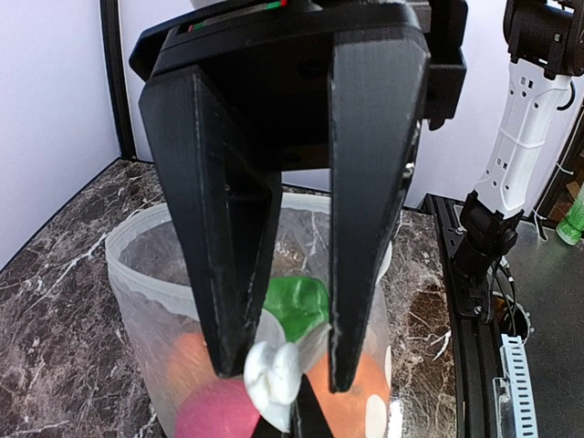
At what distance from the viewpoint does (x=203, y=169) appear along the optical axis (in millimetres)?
68

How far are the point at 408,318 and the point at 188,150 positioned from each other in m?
0.399

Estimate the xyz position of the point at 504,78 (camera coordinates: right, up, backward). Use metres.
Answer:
(0.414, 0.266, -0.447)

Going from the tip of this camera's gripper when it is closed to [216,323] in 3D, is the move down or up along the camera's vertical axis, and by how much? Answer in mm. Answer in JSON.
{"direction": "up", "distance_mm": 29}

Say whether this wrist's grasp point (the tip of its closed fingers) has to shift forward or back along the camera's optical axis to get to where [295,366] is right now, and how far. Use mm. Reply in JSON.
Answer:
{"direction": "back", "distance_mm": 18}

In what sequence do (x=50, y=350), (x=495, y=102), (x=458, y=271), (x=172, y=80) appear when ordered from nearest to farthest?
1. (x=172, y=80)
2. (x=50, y=350)
3. (x=458, y=271)
4. (x=495, y=102)

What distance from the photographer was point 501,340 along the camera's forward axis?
1.151 feet

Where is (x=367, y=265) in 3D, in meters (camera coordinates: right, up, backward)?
(0.017, -0.009, -0.061)

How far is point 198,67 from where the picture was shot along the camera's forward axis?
0.225 ft

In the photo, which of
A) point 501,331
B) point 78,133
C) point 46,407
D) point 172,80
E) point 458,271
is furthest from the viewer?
point 78,133

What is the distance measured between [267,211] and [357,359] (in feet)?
0.193

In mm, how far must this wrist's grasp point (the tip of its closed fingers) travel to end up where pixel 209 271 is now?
52

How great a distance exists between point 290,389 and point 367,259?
0.126ft

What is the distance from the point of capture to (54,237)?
0.451m

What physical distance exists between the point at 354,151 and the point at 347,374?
5.1cm

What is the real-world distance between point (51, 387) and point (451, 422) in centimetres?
46.9

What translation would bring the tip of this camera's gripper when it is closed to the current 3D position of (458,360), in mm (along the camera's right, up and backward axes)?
(223, -128, -242)

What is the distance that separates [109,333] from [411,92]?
0.410 m

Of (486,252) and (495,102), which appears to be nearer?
(486,252)

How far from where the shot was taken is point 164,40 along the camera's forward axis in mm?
83

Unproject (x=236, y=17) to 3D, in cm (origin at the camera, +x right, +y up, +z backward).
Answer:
(-1.2, 5.2, -6.9)

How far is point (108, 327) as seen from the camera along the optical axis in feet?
1.121

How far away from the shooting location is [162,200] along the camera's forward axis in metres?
0.553

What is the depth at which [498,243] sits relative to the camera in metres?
0.357

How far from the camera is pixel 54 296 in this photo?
14.31 inches

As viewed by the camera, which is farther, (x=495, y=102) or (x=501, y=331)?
(x=495, y=102)

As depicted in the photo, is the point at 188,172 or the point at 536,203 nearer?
the point at 188,172
